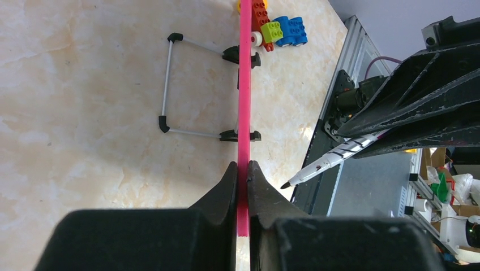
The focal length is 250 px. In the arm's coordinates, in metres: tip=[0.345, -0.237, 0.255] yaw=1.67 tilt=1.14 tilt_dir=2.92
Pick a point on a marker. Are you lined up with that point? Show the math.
Marker: at (355, 144)
Spot straight below the gripper: (148, 173)
Error right in the picture ≈ 0.066 m
Error up in the picture ≈ 0.016 m
Picture right, in the arm's axes = (cos(yaw), sin(yaw)) = (cos(1.67), sin(1.67)) = (-0.099, 0.995)
Picture up, in the arm's axes = (-sin(yaw), cos(yaw)) = (-0.995, -0.099)
Move = error right × picture right + error up × picture up = 0.066 × (-0.099, 0.995) + 0.016 × (-0.995, -0.099) = (-0.022, 0.064) m
Goal = tip + move = (0.345, -0.237) + (-0.022, 0.064) = (0.323, -0.173) m
Length of the move = √((-0.022)² + 0.064²) = 0.068 m
Lined up (within 0.02 m)? 0.068 ≥ 0.02, so no
